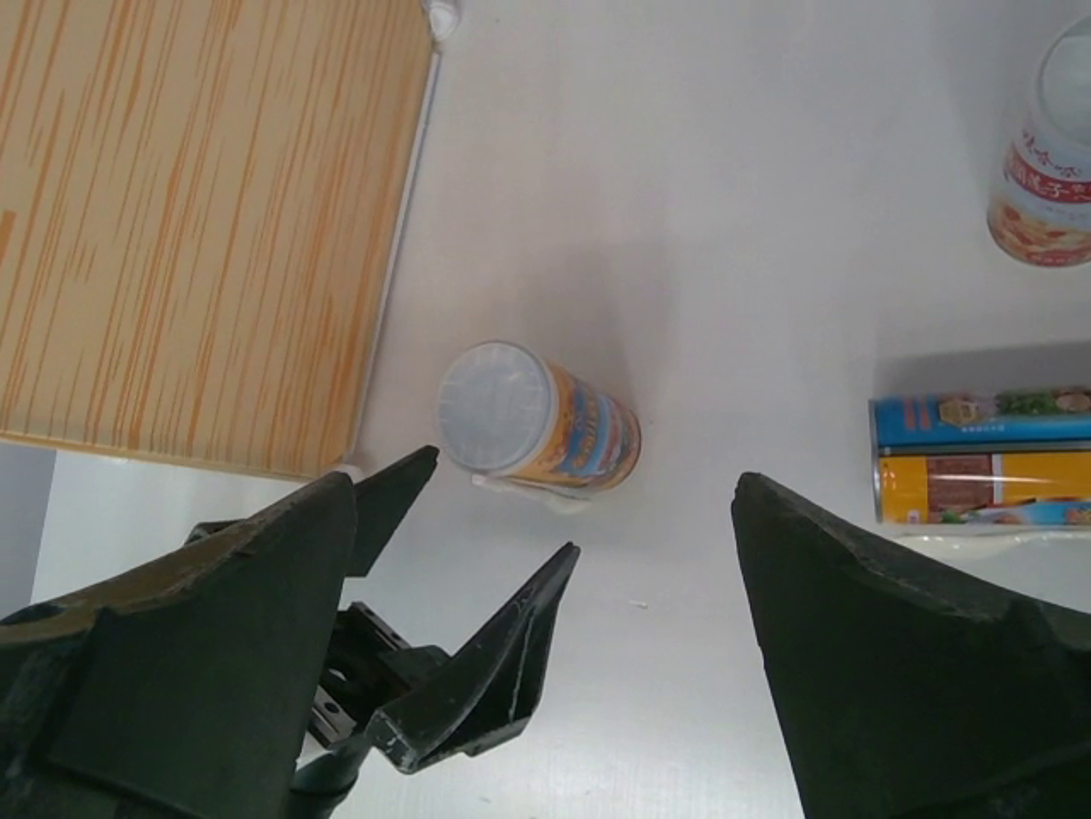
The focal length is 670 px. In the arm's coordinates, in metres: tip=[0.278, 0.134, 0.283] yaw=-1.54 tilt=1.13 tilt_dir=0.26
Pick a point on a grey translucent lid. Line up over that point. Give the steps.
Grey translucent lid: at (495, 408)
Going straight down, the gripper lands at: (744, 515)
Gap right in the picture ≈ -0.090 m
Gap up in the picture ≈ 0.047 m
Picture right, in the arm's axes = (cos(yaw), sin(yaw)) = (cos(-1.54), sin(-1.54)) = (0.031, -1.000)
Picture up, in the arm's axes = (-sin(yaw), cos(yaw)) = (1.000, 0.031)
Move = gap right · picture right + gap up · picture up = -0.090 · (0.031, -1.000) + 0.047 · (1.000, 0.031) = (0.044, 0.091) m
New position = tip + move = (0.278, 0.134) + (0.044, 0.091) = (0.322, 0.225) m
Length of the move = √(0.044² + 0.091²) = 0.101 m
Lined up to begin with (within 0.02 m)? 0.101 ≥ 0.02, so no
